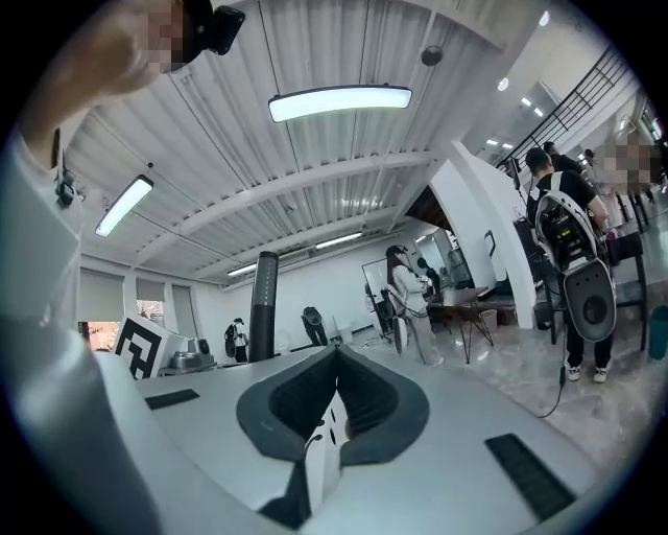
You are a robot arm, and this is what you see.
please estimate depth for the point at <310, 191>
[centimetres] Approx. 237.2cm.
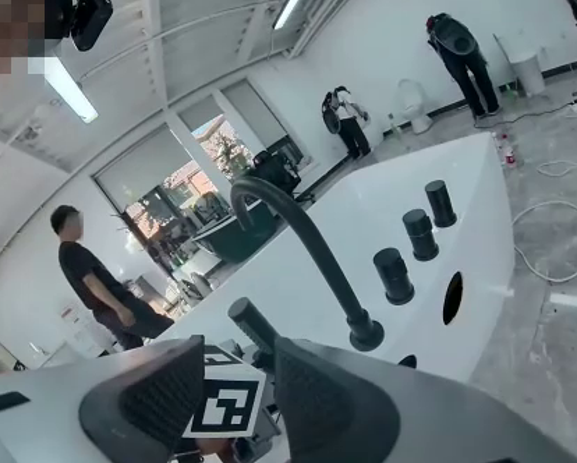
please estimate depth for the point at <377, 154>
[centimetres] Approx. 363.9cm.
